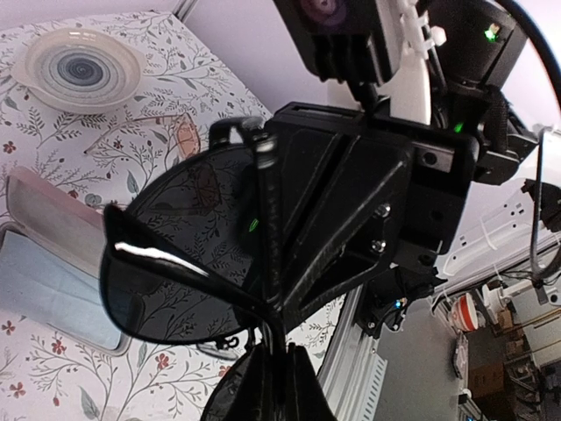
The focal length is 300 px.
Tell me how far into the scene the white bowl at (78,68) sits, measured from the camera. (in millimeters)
Somewhere near 333 millimeters.

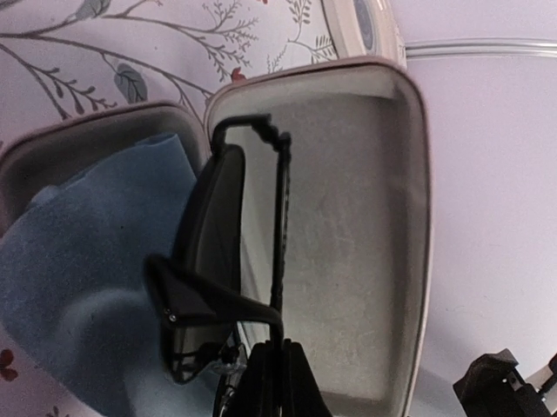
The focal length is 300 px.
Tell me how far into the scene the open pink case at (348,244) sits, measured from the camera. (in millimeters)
Somewhere near 96 millimeters.

